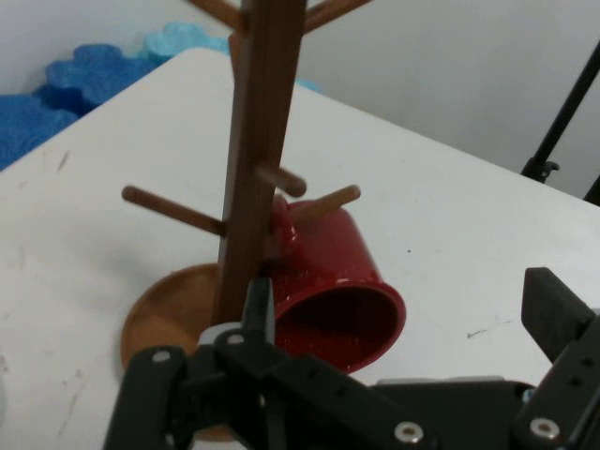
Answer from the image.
Input: Distance of the red mug at <332, 287> from the lens?
Output: 0.329 metres
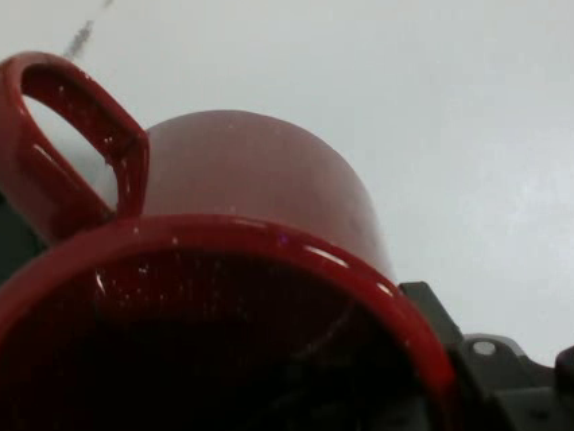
Input: Distance of the spot at pixel <61, 41> from the lens?
Output: 0.349 metres
